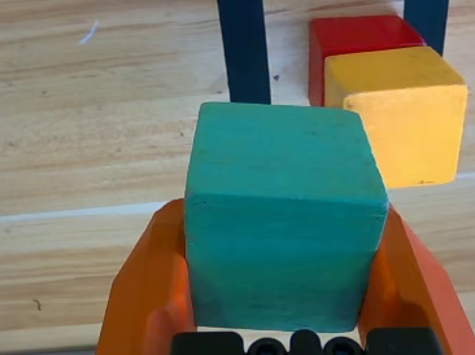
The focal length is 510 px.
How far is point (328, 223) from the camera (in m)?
0.11
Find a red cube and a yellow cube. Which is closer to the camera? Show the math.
Red cube: at (371, 33), depth: about 20.8 cm
Yellow cube: at (409, 96), depth: about 16.3 cm
Comparison: 16.3 < 20.8
Closer to the camera: yellow cube
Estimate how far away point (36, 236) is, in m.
0.29
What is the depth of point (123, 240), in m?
0.30
